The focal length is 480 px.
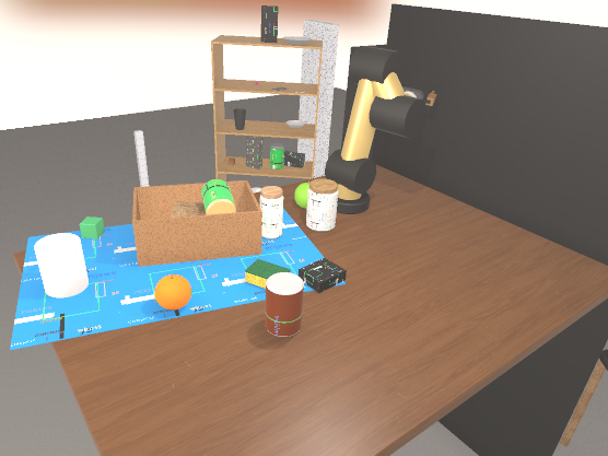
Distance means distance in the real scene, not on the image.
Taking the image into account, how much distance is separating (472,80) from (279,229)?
72.8cm

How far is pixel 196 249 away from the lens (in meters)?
1.160

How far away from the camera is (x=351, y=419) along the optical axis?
0.783 metres

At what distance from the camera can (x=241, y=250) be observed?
119.7cm

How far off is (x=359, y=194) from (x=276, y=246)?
0.350 m

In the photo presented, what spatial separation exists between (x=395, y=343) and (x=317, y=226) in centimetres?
46.7

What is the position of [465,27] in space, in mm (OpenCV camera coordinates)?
(464, -577, 1417)

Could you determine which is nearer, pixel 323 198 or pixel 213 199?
pixel 213 199

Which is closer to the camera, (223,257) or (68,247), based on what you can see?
(68,247)

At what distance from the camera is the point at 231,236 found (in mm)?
1170

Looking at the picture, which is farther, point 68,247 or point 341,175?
point 341,175

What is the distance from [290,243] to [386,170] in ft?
2.195

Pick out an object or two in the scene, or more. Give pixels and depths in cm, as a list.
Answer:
- can (283, 304): 90.7 cm
- sponge (261, 272): 108.5 cm
- box (322, 275): 110.0 cm

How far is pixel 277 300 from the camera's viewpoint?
90.5 centimetres

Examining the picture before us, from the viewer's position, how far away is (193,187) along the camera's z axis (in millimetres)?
1287

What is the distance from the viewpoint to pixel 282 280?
930mm

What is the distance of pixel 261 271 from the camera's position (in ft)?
3.572

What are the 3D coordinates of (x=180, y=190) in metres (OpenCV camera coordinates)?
(-0.331, -0.099, 1.282)
